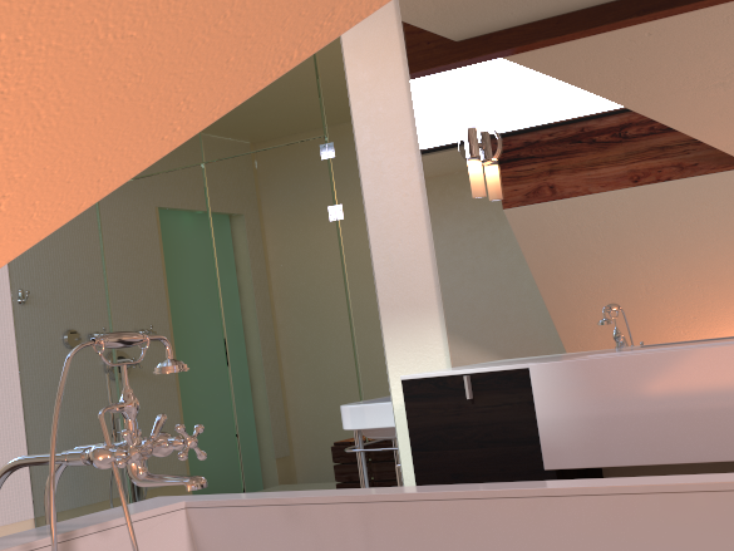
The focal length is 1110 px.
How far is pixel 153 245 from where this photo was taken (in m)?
5.37

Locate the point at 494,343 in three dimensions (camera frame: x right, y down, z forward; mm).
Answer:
(385, 204, 3353)

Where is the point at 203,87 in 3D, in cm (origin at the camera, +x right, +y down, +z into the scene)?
(-13, -14, 85)

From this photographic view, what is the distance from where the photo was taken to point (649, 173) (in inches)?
123

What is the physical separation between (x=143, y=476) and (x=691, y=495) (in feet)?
3.07

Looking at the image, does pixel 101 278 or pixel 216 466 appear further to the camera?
pixel 101 278

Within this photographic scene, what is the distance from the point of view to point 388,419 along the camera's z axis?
3.73m

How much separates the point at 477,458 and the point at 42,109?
2.37m

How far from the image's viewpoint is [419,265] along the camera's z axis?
3492 mm

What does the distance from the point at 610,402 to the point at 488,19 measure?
1.29m

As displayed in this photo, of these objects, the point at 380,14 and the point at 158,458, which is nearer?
the point at 380,14

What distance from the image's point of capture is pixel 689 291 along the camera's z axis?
3.07 metres

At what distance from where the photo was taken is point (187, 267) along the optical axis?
5263mm

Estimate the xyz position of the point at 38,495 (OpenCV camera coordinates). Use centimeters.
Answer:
(-170, 114, 576)

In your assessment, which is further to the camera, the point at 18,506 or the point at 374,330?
the point at 18,506

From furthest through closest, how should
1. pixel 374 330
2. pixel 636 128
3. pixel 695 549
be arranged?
pixel 374 330
pixel 636 128
pixel 695 549

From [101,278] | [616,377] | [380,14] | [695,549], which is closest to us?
[695,549]

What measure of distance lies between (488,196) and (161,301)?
7.96ft

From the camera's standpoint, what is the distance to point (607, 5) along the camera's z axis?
3.21 meters

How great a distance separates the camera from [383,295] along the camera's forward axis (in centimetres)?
356

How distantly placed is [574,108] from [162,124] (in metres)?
2.52

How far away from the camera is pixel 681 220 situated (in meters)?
3.08

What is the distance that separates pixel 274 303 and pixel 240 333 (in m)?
0.23
